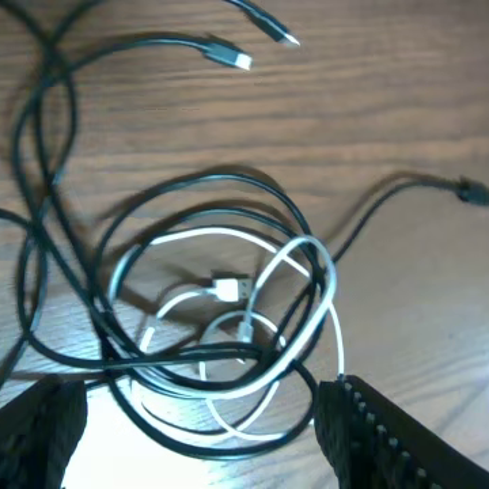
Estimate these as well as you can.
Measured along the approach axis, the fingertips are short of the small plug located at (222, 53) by 21.4 cm.
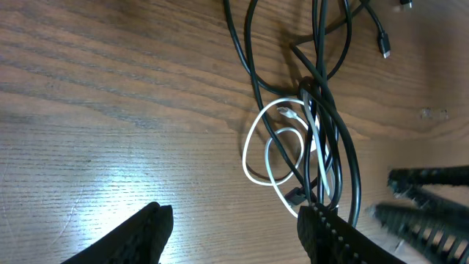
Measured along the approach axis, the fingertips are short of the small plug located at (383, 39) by 22.5 cm.
